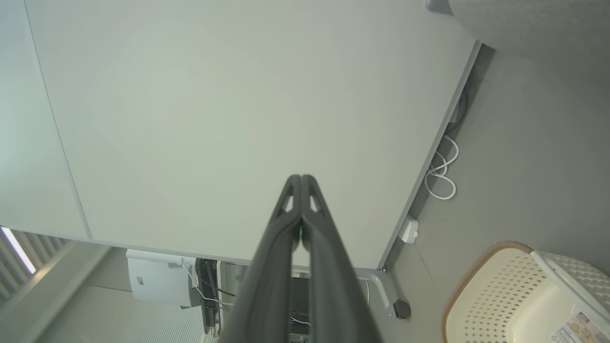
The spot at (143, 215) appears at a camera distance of 85.0 cm.
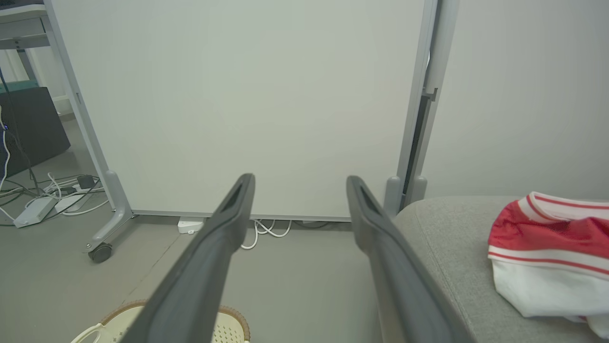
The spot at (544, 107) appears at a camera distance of 59.8 cm.
